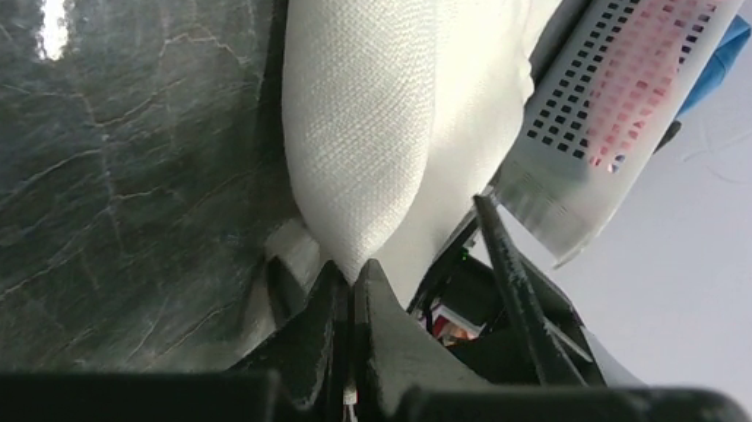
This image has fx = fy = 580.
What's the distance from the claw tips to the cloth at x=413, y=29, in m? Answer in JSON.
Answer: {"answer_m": 0.062}
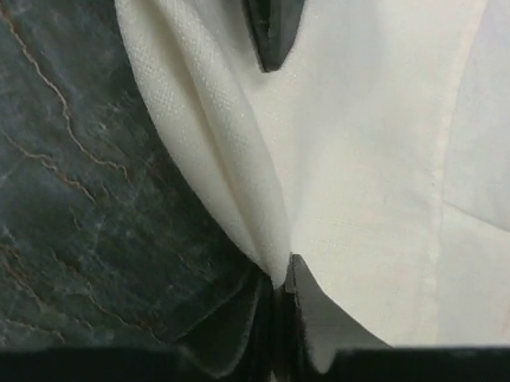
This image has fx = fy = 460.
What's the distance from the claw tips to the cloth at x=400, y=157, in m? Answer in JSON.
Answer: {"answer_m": 0.080}
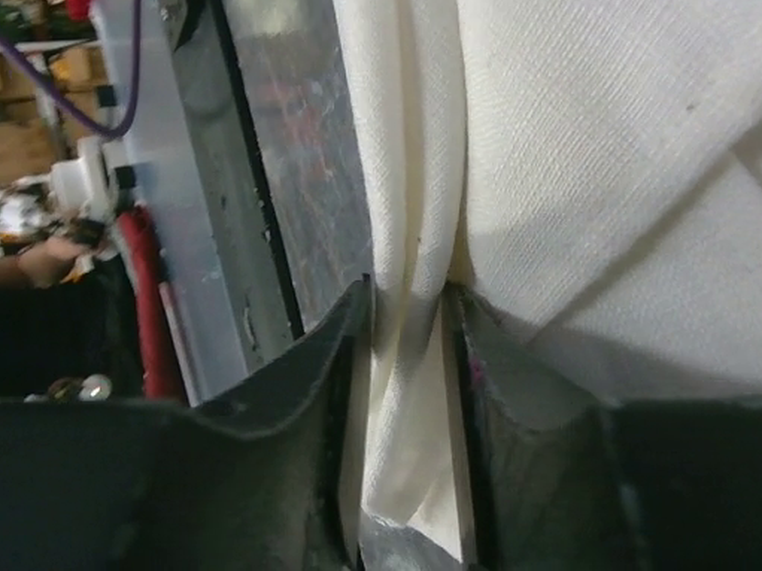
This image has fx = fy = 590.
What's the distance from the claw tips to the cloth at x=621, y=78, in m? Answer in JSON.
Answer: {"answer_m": 0.078}
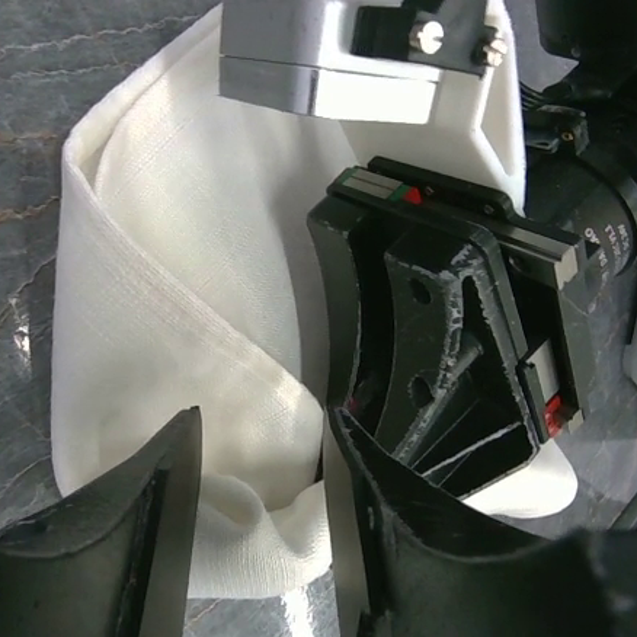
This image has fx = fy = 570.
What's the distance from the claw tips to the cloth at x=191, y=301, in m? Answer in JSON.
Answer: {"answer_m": 0.039}
